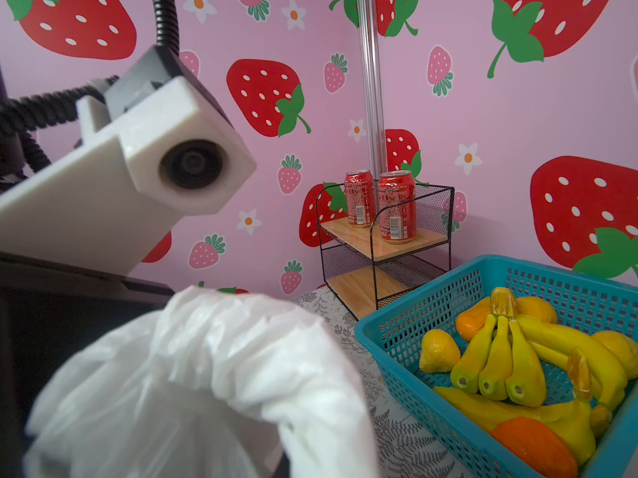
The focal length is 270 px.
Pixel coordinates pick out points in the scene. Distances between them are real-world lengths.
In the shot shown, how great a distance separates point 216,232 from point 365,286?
393 mm

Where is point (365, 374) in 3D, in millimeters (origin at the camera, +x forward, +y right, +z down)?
(445, 76, 209)

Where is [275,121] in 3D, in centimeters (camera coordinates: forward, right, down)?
(67.4, -10.9, -27.9)

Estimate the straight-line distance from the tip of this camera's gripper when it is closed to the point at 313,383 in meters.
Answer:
0.044

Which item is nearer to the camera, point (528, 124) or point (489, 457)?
point (489, 457)

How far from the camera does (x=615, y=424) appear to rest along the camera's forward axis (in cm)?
23.4

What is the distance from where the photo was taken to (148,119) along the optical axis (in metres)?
0.079

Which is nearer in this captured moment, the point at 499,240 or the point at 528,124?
the point at 528,124

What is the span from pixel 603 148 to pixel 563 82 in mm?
109

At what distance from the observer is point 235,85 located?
62.3 cm

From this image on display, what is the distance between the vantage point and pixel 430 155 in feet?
2.126

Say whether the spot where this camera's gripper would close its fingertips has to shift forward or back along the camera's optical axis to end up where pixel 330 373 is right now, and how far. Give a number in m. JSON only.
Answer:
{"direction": "back", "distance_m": 0.040}

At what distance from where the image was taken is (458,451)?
0.292m

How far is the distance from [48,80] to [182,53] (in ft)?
0.790

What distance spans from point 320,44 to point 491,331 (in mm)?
713

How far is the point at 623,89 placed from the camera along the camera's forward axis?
34.0 centimetres

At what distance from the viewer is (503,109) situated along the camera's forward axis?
18.77 inches

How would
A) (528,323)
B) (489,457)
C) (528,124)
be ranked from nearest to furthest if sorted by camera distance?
1. (489,457)
2. (528,323)
3. (528,124)

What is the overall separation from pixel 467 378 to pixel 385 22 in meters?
0.762

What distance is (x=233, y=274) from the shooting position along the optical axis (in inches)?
27.72

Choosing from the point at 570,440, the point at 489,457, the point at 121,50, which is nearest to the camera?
the point at 489,457

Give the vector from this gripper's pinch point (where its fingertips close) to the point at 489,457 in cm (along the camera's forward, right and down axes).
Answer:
(12.4, 13.9, 11.9)

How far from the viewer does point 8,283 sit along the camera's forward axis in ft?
0.242

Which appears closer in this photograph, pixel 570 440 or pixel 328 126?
pixel 570 440

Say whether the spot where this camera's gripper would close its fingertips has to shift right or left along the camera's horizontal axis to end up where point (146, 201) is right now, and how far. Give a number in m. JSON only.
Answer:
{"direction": "left", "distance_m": 0.061}

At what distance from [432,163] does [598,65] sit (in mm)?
317

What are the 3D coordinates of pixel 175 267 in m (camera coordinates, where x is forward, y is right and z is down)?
(0.646, -0.340, 0.064)
